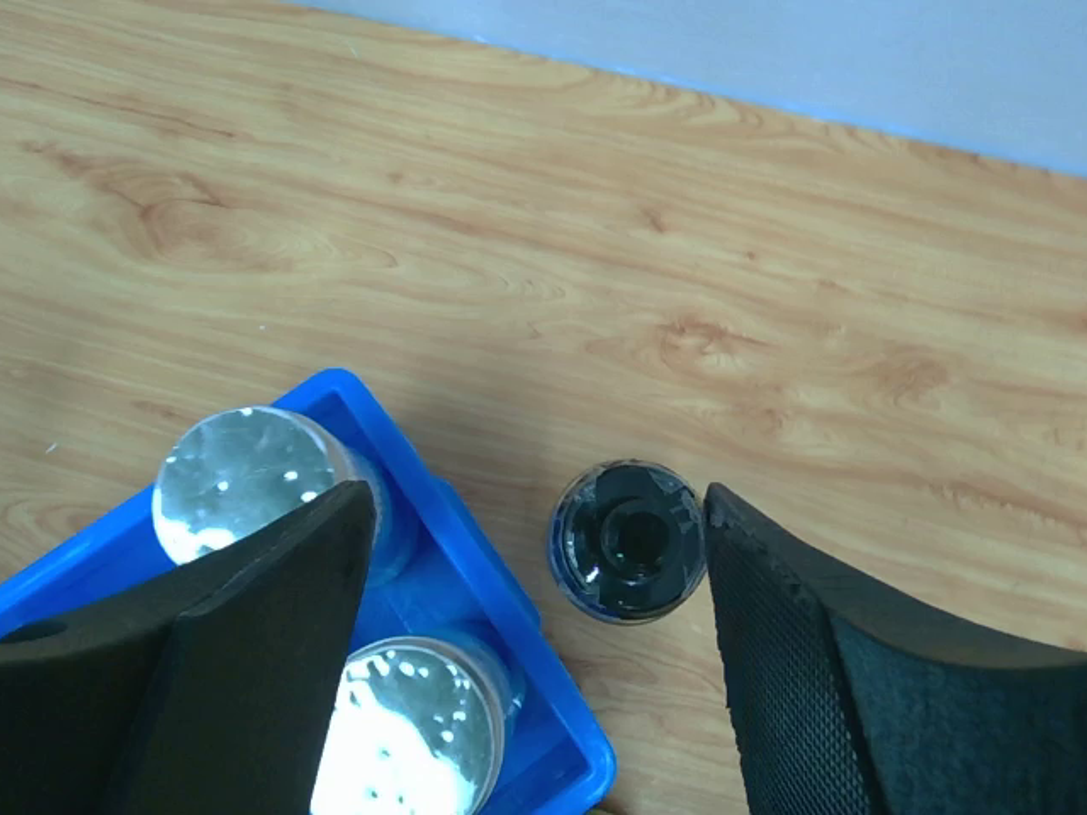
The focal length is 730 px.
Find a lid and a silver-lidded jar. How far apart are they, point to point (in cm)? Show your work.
Lid: at (627, 535), depth ≈ 24.3 cm
Silver-lidded jar: at (257, 459), depth ≈ 22.4 cm
Gap across the image ≈ 11.8 cm
Depth gap = 24.3 - 22.4 = 1.9 cm
Straight-line distance = sqrt(gap across the image^2 + depth gap^2) = sqrt(11.8^2 + 1.9^2) = 12.0 cm
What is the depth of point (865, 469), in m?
0.378
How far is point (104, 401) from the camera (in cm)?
38.9
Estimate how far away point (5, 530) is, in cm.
37.3
